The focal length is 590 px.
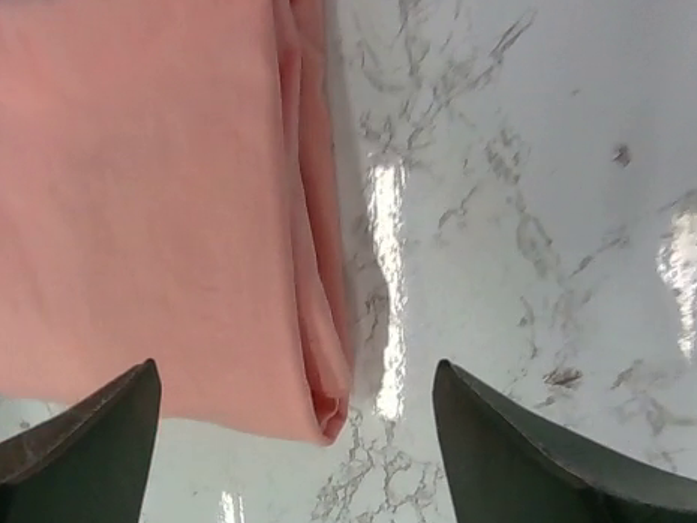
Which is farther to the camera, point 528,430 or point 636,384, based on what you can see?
point 636,384

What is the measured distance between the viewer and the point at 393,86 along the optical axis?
0.758 ft

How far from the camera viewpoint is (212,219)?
22.9cm

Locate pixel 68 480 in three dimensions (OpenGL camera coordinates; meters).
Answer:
(-0.044, -0.035, -0.087)

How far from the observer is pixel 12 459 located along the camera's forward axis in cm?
8.2

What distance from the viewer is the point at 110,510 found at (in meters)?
0.105

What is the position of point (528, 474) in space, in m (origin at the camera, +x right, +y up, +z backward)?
(0.027, -0.032, -0.089)

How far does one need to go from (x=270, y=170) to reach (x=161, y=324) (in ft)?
0.278

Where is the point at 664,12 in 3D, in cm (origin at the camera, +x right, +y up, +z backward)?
(9.8, 7.7, -19.4)

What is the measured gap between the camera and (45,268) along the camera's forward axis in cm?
27.1

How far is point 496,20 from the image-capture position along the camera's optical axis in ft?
0.698

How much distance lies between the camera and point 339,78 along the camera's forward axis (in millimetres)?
239

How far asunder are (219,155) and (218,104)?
19mm

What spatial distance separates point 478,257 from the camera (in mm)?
231

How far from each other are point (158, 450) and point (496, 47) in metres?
0.268

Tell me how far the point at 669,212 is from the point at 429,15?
0.108 m

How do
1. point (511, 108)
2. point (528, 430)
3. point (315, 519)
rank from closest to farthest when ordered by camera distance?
1. point (528, 430)
2. point (511, 108)
3. point (315, 519)

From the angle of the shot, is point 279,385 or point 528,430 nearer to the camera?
point 528,430

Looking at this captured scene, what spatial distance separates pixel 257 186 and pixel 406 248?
0.066 metres

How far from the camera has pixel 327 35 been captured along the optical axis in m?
0.237

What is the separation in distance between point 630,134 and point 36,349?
0.277 metres

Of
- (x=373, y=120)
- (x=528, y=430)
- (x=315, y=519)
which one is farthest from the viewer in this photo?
(x=315, y=519)

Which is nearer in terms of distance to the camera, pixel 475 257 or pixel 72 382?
pixel 475 257
